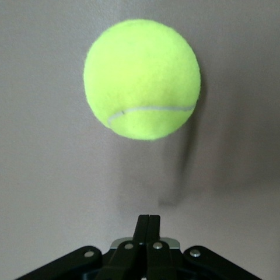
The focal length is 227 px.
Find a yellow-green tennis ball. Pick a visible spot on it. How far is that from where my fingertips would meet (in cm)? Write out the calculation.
Where the fingertips would meet: at (148, 227), depth ~ 16.4 cm
Yellow-green tennis ball: at (141, 79), depth ~ 11.9 cm
Ahead = object depth - fingertip depth = 11.9 - 16.4 = -4.5 cm
Right of the fingertips ~ -0.1 cm
Down from the fingertips ~ -9.5 cm
Straight-line distance = sqrt(ahead**2 + right**2 + down**2) = sqrt((-4.5)**2 + (-0.1)**2 + (-9.5)**2) = 10.5 cm
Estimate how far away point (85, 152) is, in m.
0.165
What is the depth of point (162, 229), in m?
0.184
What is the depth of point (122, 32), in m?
0.120
